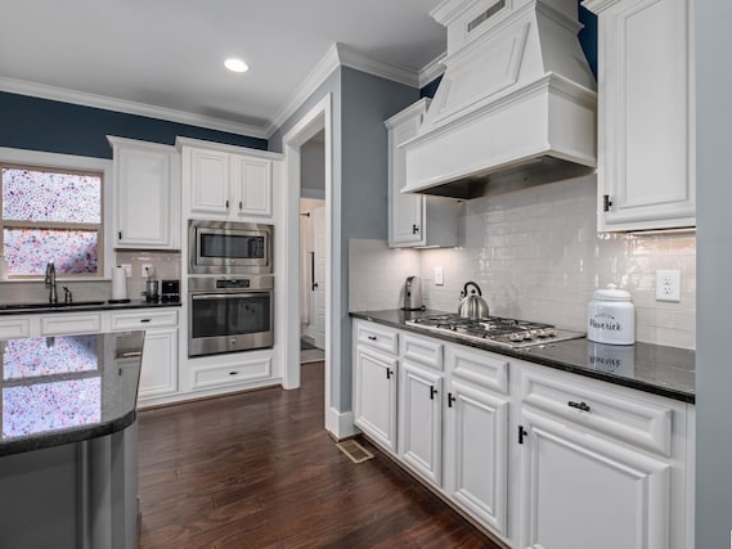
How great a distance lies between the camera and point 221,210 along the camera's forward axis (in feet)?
11.8

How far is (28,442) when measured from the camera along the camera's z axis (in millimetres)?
673

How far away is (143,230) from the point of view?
3539 mm

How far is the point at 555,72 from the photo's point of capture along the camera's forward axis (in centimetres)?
161

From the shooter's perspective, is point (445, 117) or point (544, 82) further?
point (445, 117)

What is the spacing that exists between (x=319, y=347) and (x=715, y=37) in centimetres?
537

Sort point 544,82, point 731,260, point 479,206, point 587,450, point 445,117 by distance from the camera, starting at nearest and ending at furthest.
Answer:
point 731,260, point 587,450, point 544,82, point 445,117, point 479,206

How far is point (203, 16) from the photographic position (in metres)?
2.39

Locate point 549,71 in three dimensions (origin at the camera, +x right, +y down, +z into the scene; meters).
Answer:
(0.80, -0.88, 1.60)

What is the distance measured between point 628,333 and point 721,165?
100 centimetres

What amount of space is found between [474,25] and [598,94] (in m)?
0.88

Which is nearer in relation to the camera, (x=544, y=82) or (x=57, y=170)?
(x=544, y=82)

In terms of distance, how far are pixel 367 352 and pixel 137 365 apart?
1.60 metres

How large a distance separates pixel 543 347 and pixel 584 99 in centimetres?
115

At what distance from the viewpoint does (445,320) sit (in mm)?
2228

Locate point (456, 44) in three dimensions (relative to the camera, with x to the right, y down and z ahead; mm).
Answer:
(535, -1367, 2201)

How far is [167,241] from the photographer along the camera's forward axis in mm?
3651

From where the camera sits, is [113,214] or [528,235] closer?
[528,235]

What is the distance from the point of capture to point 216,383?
3583 millimetres

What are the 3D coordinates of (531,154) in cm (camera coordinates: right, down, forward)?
(72, -52, 162)

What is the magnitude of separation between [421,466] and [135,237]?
3.20 m

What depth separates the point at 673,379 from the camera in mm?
1103

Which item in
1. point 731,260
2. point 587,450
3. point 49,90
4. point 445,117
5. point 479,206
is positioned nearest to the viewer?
point 731,260
